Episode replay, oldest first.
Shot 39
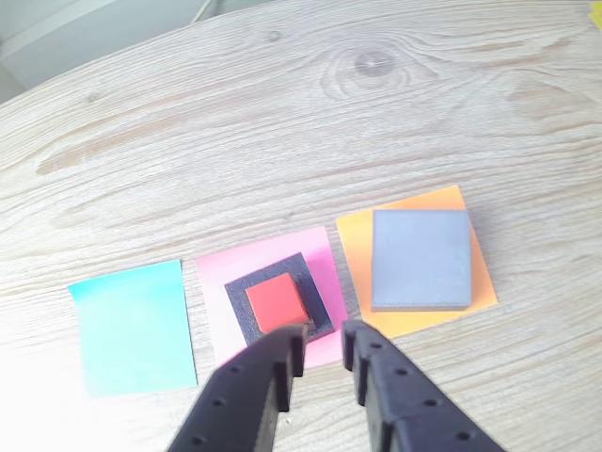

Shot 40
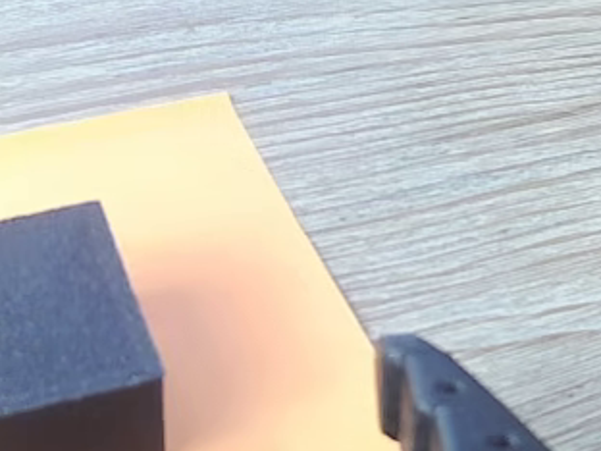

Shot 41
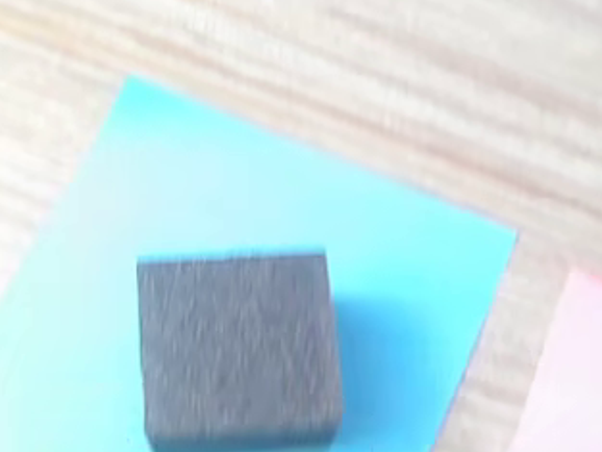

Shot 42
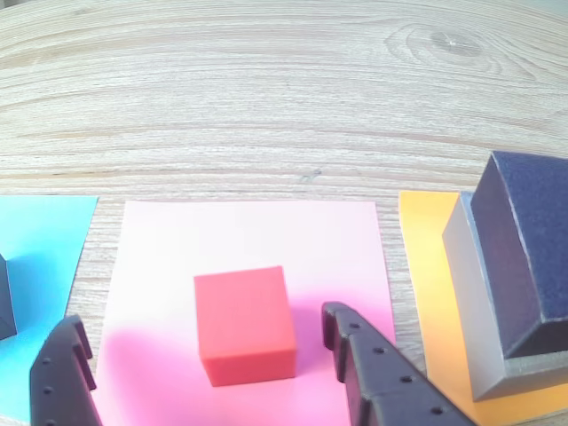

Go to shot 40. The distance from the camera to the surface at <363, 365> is 0.23 m.
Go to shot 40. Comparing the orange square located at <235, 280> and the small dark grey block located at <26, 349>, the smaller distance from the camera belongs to the small dark grey block.
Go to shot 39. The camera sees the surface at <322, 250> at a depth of 0.35 m.
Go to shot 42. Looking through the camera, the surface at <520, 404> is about 0.12 m away.
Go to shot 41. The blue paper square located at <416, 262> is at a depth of 0.27 m.
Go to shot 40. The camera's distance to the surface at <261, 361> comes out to 0.23 m.
